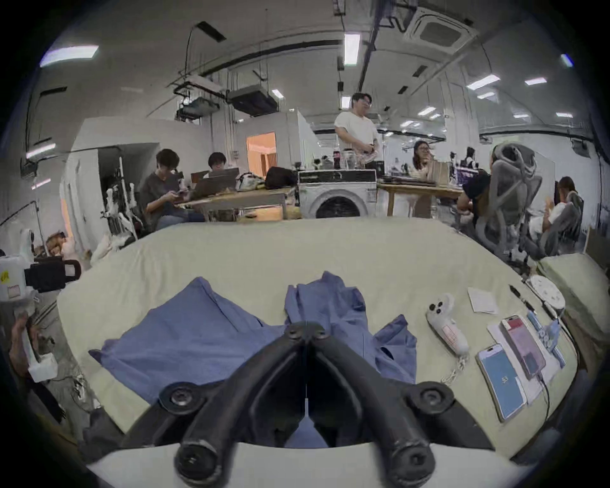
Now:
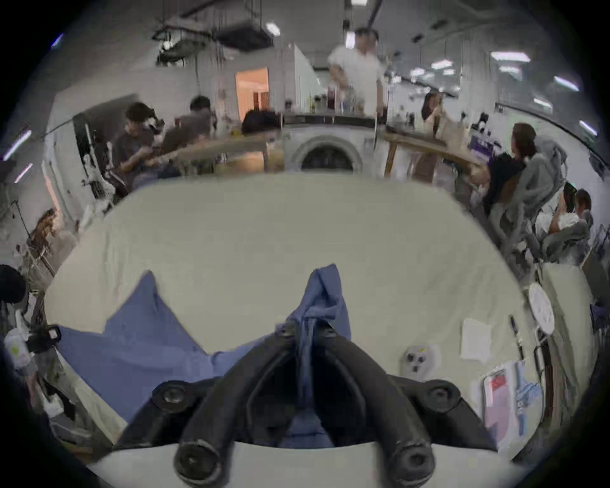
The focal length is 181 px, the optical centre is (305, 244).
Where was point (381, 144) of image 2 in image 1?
[381, 193]
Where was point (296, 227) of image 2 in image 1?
[325, 251]
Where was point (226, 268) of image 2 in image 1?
[273, 276]
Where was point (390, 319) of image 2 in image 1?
[408, 296]
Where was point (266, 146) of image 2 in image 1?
[284, 201]
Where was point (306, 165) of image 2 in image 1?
[320, 216]
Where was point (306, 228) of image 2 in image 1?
[332, 252]
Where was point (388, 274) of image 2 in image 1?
[400, 272]
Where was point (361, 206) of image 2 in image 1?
[372, 237]
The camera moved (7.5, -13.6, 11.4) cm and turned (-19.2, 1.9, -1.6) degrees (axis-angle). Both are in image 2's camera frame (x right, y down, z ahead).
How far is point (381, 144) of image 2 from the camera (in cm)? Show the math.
Match in image 1: (381, 193)
Lens distortion: too large to triangulate
Estimated depth ≈ 98.7 cm
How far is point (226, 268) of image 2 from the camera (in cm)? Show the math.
Match in image 1: (273, 276)
Lens distortion: small
Without the rotation = (273, 276) rotated by (19.2, -1.9, 1.6) degrees = (267, 214)
Disparity in y = 214 - 268 = -54 px
Pixels from centre = 214 - 244 = -30 px
Depth = (focal length · move down - pixels from centre · move ahead) / disparity = (181 · (-13.6) - (-30) · 11.4) / (-54) = (-2461.6 - (-342)) / (-54) = -2119.6 / (-54) = 39.3 cm
